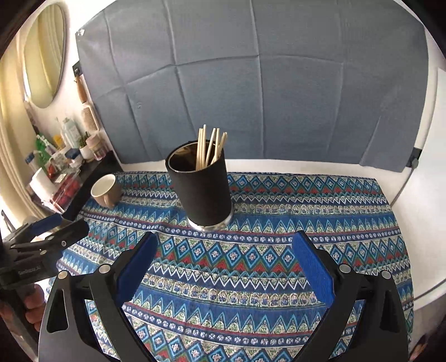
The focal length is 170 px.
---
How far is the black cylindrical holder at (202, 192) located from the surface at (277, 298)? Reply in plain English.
The distance is about 23.4 cm.
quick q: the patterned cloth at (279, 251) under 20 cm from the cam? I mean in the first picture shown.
nope
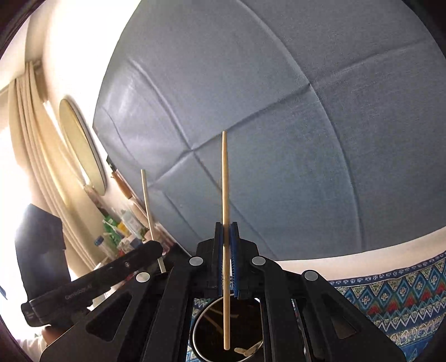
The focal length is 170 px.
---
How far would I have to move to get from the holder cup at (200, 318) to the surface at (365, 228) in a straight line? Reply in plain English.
About 27.3 cm.
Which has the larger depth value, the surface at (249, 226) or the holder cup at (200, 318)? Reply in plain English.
My answer is the surface at (249, 226).
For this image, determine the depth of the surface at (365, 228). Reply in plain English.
It's 19.5 cm away.
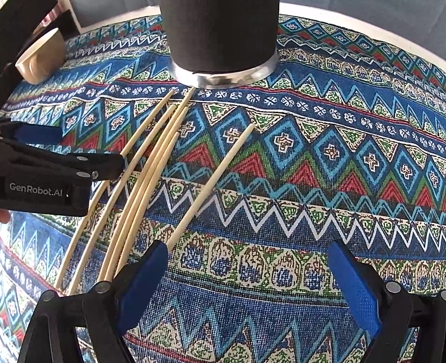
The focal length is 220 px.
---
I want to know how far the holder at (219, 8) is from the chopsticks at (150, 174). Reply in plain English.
~12.8 cm
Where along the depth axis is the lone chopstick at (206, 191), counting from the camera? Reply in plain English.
The camera is 13.7 cm from the lone chopstick at (206, 191).
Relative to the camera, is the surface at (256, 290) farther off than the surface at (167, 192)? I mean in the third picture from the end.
nope
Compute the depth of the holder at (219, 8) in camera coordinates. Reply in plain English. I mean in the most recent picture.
11.8 cm.
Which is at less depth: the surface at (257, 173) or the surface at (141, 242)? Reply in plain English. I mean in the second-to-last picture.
Pretty sure it's the surface at (257, 173).
